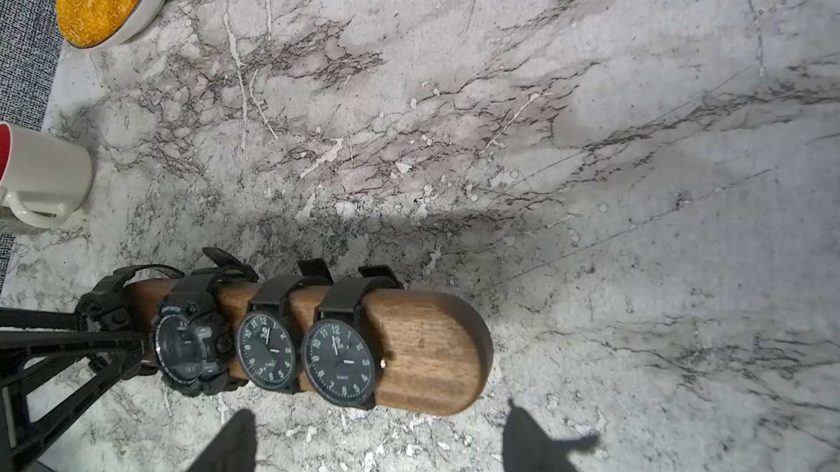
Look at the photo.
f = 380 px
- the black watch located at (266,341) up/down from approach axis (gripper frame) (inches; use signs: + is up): -2.3
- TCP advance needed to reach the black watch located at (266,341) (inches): 3.6
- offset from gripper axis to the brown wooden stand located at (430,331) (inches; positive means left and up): [-0.8, -1.3]
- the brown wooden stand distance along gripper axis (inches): 2.7
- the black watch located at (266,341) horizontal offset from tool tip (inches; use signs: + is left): +2.4
